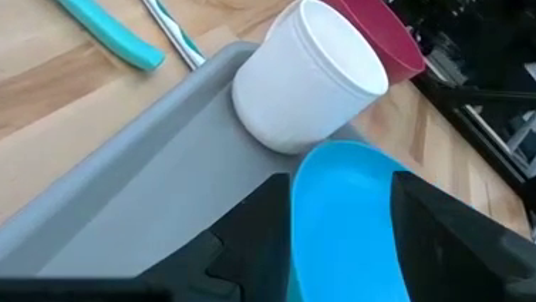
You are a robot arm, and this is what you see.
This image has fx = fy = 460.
narrower than 52 mm, the cup at [312, 77]?
a: No
b: Yes
a: No
ok so the knife at [185, 49] and the tray at [161, 181], which one is further away from the camera in this shot
a: the knife
b: the tray
a: the knife
The tray at [161, 181] to the cup at [312, 77], how far?
a: 289 mm
b: 179 mm
c: 468 mm
d: 110 mm
d: 110 mm
What is the depth value of the cup at [312, 77]?
a: 294 mm
b: 565 mm
a: 294 mm
